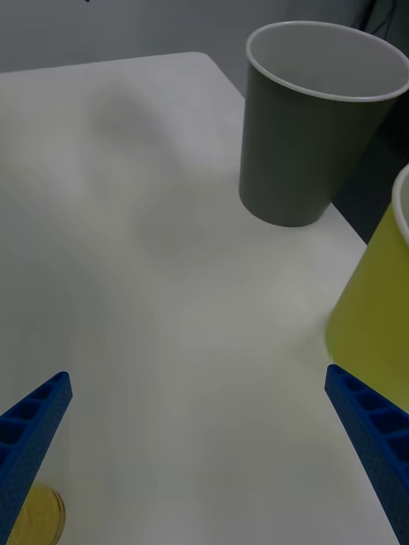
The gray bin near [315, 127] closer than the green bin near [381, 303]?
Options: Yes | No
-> No
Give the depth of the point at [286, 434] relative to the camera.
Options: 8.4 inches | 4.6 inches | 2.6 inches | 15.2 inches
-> 15.2 inches
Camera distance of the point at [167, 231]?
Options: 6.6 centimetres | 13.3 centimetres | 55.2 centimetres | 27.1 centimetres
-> 55.2 centimetres
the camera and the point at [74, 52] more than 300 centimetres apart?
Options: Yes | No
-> No
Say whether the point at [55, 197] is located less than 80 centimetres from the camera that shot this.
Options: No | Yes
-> Yes
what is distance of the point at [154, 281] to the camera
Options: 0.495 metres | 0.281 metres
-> 0.495 metres
